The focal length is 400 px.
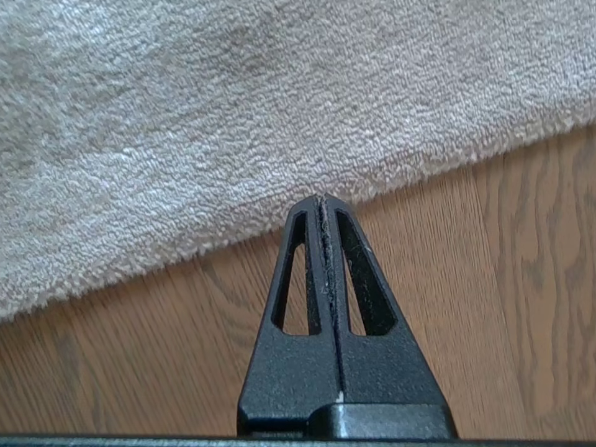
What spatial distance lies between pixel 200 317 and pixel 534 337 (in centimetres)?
31.3

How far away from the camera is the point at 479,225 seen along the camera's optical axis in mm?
359

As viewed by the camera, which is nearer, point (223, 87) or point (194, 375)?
point (223, 87)

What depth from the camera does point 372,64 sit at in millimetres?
317

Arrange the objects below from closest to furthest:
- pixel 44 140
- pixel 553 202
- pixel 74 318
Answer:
pixel 44 140 < pixel 74 318 < pixel 553 202

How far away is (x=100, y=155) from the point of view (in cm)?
30.3

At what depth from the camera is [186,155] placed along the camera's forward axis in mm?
311

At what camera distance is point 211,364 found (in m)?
0.353

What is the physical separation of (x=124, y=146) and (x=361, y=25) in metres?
0.206

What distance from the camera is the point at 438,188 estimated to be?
348 millimetres

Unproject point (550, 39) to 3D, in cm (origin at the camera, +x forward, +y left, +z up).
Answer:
(33.5, -20.9, 15.2)

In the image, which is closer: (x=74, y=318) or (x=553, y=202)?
(x=74, y=318)

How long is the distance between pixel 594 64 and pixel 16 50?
1.506 feet

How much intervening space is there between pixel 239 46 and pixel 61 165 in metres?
0.164

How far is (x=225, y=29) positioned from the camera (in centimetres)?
29.9

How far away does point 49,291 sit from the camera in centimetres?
31.6

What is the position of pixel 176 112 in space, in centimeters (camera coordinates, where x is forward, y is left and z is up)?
(30.5, 9.4, 8.6)

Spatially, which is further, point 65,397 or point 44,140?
point 65,397

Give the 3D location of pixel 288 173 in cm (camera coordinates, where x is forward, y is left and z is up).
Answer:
(32.3, 0.8, 4.0)

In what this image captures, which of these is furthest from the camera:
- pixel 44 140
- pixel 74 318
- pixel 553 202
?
pixel 553 202

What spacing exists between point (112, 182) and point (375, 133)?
0.212m

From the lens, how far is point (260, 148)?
31.8 cm

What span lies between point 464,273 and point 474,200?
6.7 cm
